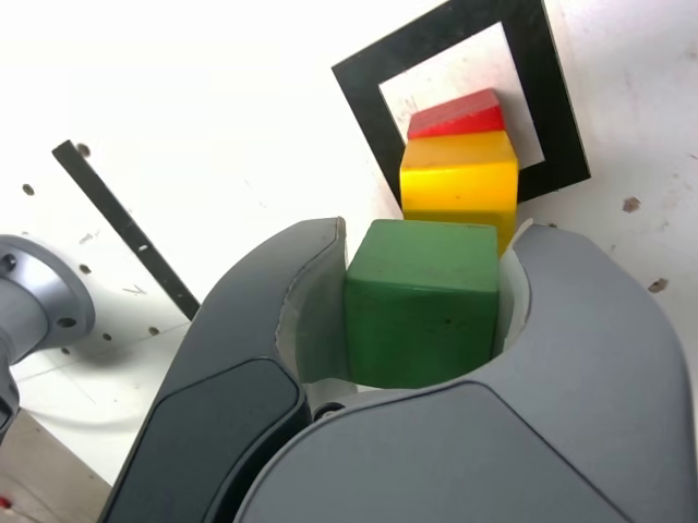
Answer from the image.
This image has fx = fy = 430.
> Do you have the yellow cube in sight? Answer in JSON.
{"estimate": true}
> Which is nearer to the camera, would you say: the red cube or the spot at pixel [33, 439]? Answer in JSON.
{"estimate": "red cube"}
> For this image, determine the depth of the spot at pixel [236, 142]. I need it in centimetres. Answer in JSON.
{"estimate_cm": 24.5}
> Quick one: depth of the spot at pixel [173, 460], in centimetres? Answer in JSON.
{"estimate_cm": 6.1}
